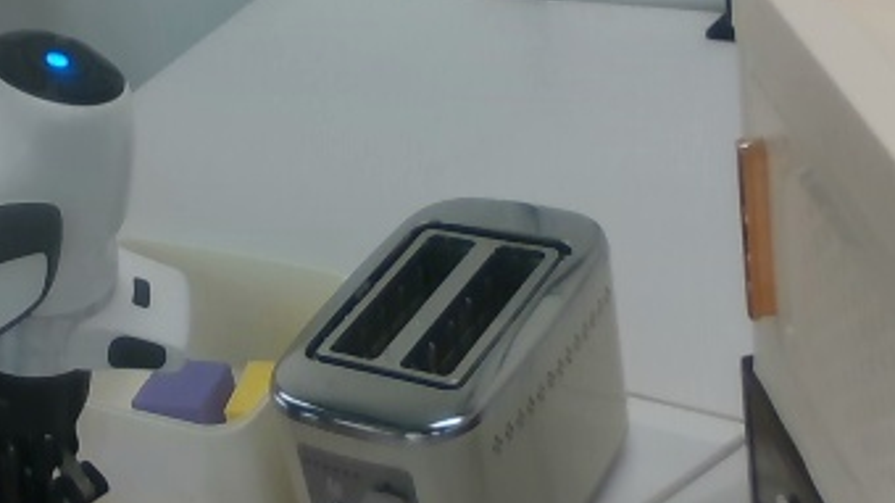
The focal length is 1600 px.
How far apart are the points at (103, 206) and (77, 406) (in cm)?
15.9
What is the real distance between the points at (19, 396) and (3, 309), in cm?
12.1
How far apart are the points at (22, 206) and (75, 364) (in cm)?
13.0
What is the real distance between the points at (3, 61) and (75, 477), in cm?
27.3
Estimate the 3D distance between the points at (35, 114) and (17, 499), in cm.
30.2
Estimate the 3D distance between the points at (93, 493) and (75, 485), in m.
0.012
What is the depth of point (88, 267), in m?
0.815
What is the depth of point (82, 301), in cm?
82.6
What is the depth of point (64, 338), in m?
0.836
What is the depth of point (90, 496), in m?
0.917
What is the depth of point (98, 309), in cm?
84.0
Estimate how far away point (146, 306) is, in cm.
86.1
